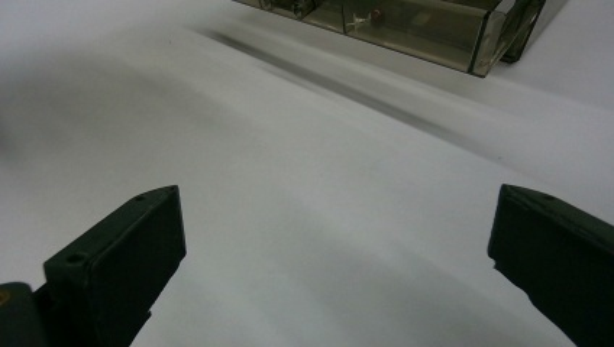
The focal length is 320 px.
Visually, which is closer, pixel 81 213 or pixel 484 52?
pixel 484 52

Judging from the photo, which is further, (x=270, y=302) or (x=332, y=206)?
(x=332, y=206)

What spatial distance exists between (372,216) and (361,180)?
21 millimetres

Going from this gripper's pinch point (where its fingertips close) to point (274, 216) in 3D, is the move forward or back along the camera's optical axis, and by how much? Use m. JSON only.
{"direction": "forward", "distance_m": 0.038}

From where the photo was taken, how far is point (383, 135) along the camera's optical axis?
0.566 ft

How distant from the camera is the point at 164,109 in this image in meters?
0.215

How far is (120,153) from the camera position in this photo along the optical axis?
0.193 metres

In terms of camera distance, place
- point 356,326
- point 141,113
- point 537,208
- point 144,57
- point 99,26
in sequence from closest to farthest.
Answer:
1. point 537,208
2. point 356,326
3. point 141,113
4. point 144,57
5. point 99,26

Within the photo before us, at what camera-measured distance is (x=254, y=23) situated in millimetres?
272

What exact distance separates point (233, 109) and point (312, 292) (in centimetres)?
12.9

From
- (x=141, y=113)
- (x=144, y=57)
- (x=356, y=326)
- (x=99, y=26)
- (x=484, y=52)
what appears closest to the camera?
(x=356, y=326)

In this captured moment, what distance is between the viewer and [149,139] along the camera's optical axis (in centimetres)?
19.8

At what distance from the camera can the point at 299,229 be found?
0.474 ft

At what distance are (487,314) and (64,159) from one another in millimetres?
242

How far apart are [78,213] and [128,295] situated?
13.4cm

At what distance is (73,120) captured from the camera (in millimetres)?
223

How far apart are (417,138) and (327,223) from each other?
69 mm

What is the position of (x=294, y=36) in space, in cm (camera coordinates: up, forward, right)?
(10.8, 24.9, -0.9)

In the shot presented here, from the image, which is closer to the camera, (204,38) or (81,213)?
(81,213)

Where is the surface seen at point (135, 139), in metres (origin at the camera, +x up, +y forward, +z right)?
(0.021, 0.200, -0.109)

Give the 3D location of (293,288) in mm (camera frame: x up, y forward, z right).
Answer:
(-47, 128, -5)

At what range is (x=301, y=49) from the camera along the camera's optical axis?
0.236 metres

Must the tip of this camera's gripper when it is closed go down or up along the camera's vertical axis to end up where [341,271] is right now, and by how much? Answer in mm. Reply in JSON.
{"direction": "down", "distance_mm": 34}

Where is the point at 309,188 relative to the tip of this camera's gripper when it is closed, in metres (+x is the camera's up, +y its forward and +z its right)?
(-0.001, 0.045, -0.007)

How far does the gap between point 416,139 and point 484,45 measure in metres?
0.053

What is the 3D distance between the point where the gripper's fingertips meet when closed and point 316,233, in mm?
36

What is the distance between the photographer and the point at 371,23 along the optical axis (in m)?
0.162
